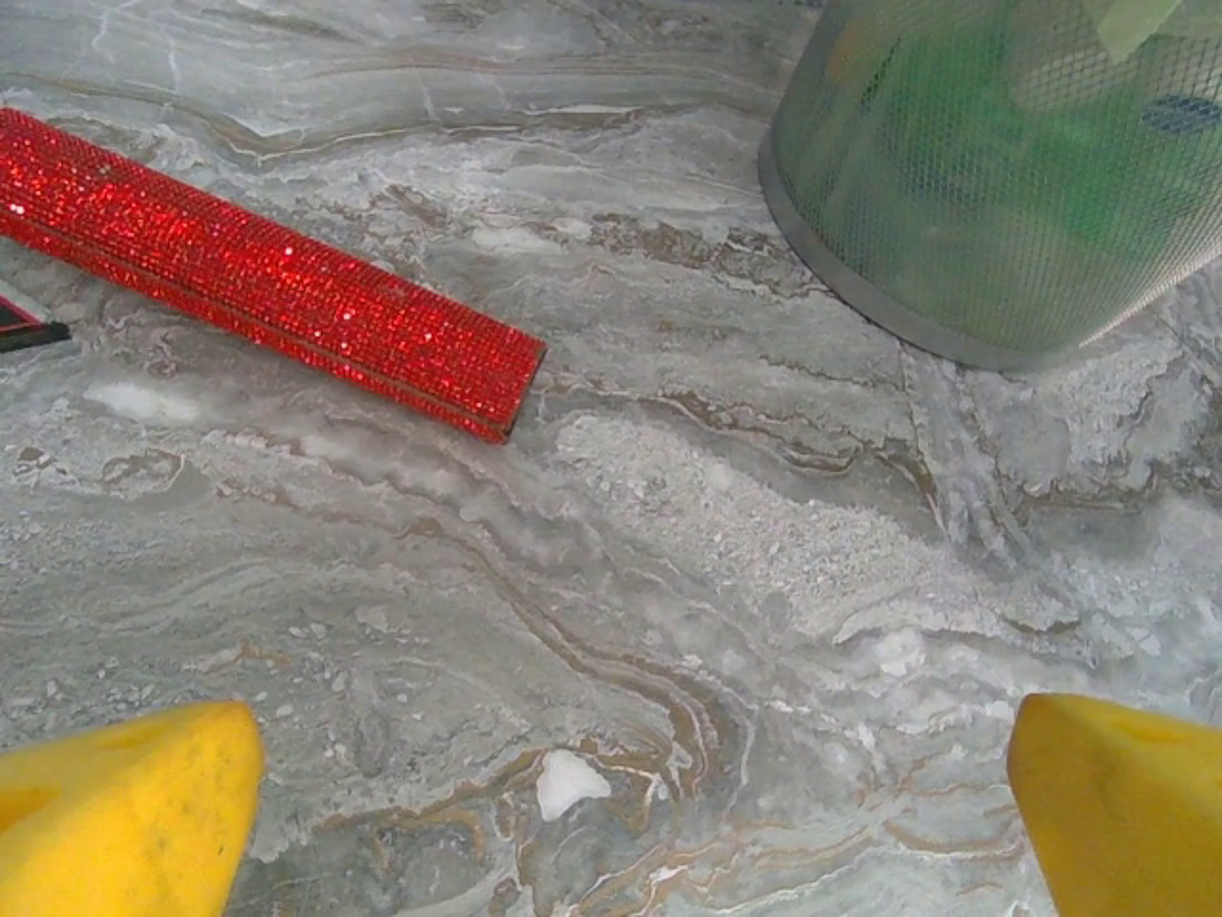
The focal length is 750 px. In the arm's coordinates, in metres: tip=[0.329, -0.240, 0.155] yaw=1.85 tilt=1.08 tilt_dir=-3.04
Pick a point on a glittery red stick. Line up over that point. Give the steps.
Glittery red stick: pixel (79, 201)
Where the gripper would land: (476, 865)
Offset right in the image ≈ -0.146 m
Offset up in the image ≈ 0.168 m
Image right, in the arm's axes = (cos(yaw), sin(yaw)) = (cos(1.85), sin(1.85)) = (-0.276, 0.961)
Image up, in the arm's axes = (-sin(yaw), cos(yaw)) = (-0.961, -0.276)
Move = offset right * image right + offset up * image up = -0.146 * (-0.276, 0.961) + 0.168 * (-0.961, -0.276) = (-0.121, -0.187) m
New position = tip + move = (0.329, -0.240) + (-0.121, -0.187) = (0.208, -0.427) m
Distance to move = sqrt((-0.121)^2 + (-0.187)^2) = 0.223 m
Lined up before the move (within 0.02 m)? 0.223 >= 0.02, so no
